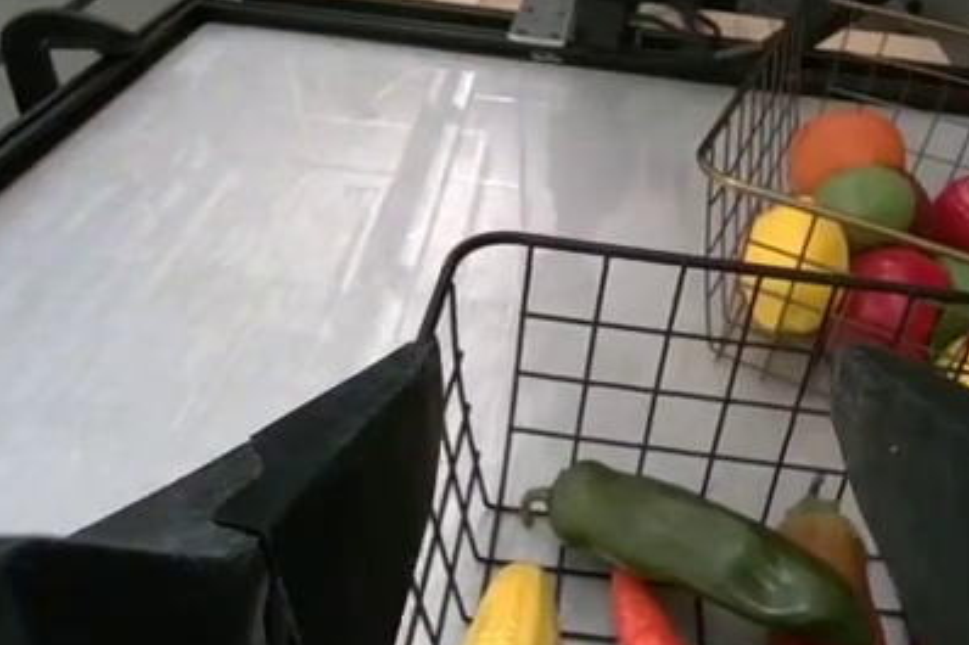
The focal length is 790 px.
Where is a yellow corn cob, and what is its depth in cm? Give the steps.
Position in the image: (512, 638)
Edge pixels: (475, 618), (556, 618)
Span in the image = 556 − 475 = 81 px
Actual span ≈ 2.8 cm
Distance from the camera = focal length × actual span / span in the image = 790 × 2.8 / 81 = 27.3 cm
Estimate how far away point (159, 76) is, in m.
0.614
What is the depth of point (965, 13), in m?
3.284
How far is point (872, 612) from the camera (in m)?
0.293
